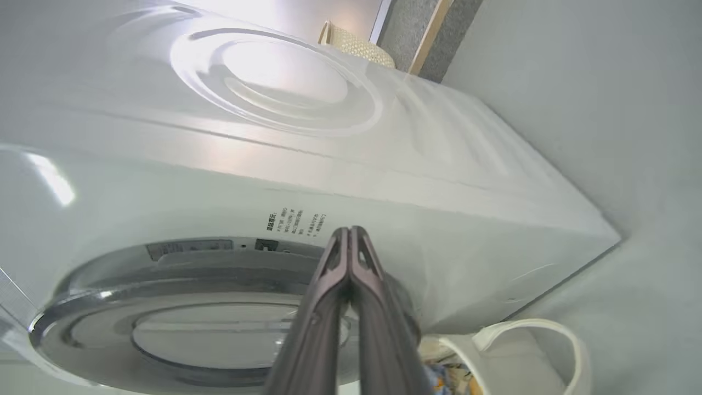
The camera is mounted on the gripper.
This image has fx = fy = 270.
The image puts the surface at 446,141 at a depth of 38.5 cm.
The surface at 570,180 appears at a camera distance of 45.3 cm.
The surface at 170,271 lies at a distance from the surface at 553,317 of about 56.4 cm.
In this photo, of the surface at 170,271 and the surface at 644,80, the one closer to the camera is the surface at 170,271.
The camera is separated from the surface at 205,130 by 22.8 cm.
Seen from the camera, the surface at 530,362 lies at a depth of 37.1 cm.
The camera is separated from the surface at 553,317 by 44.9 cm.
As the crow flies, the surface at 570,180 to the surface at 644,80 is 17.3 cm.
